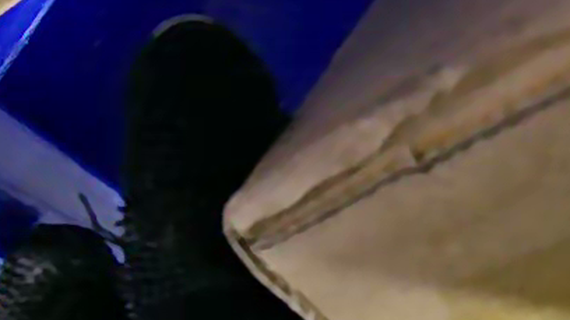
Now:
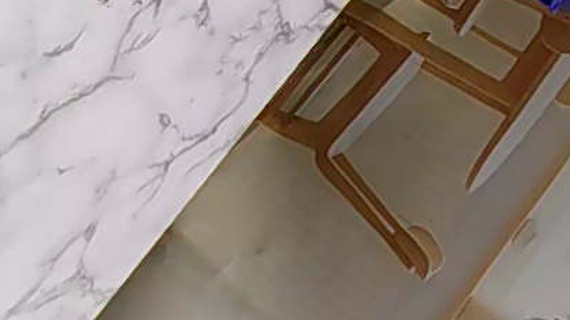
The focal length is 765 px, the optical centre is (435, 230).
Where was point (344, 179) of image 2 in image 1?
out of view
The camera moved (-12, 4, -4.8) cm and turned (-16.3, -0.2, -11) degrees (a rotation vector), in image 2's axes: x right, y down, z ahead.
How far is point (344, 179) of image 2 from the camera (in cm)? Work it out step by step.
Same point in image 1: out of view, so can't triangulate
Estimated depth: about 70.1 cm
